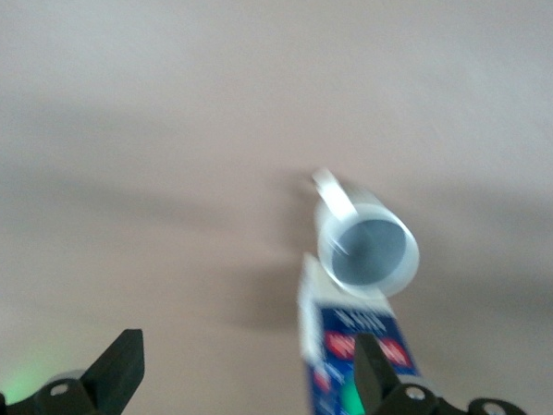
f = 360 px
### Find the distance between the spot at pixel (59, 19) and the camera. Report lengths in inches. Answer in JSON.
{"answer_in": 14.7}

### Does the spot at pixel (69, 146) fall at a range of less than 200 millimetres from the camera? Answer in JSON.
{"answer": false}

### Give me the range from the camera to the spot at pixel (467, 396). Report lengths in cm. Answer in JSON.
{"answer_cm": 47.2}

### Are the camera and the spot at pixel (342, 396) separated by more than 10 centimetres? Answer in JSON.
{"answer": true}

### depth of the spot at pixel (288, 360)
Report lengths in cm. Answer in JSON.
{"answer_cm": 47.1}

